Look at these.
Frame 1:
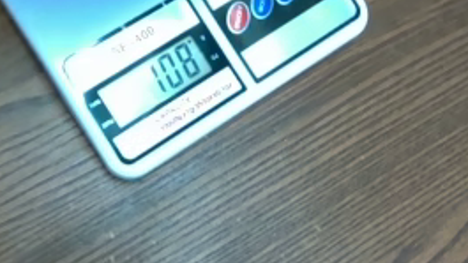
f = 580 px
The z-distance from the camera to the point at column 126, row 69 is 26 cm.
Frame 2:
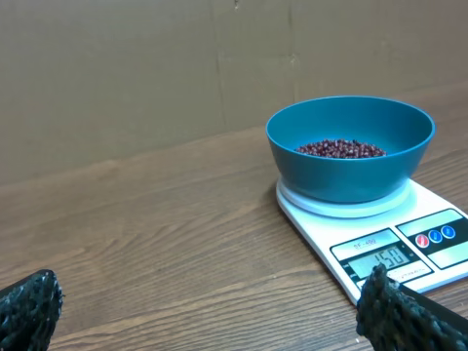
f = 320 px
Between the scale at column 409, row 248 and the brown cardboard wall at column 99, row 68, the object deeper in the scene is the brown cardboard wall.
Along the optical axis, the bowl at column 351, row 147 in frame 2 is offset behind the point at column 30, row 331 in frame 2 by 31 cm.
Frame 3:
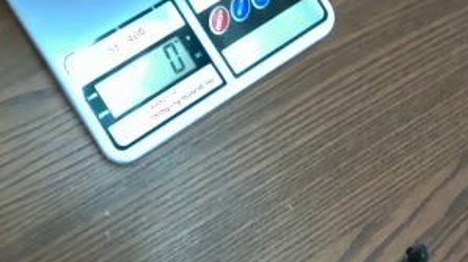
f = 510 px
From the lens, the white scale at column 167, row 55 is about 26 cm away.
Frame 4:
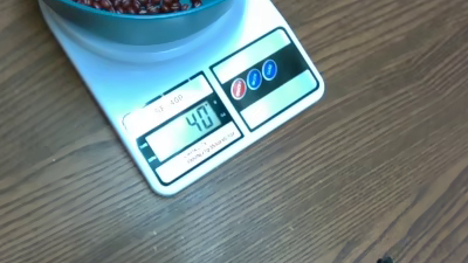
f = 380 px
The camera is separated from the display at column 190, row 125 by 26 cm.
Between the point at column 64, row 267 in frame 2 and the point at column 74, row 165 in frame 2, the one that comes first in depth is the point at column 64, row 267 in frame 2.
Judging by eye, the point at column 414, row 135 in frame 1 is 30 cm from the camera.
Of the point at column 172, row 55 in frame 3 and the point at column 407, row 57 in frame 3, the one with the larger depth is the point at column 407, row 57 in frame 3.
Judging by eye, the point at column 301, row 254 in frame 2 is 33 cm from the camera.
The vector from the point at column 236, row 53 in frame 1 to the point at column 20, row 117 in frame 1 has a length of 11 cm.
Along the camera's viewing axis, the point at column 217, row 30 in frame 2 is 55 cm out.
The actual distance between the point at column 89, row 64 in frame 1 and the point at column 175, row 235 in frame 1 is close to 9 cm.
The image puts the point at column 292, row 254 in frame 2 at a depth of 33 cm.
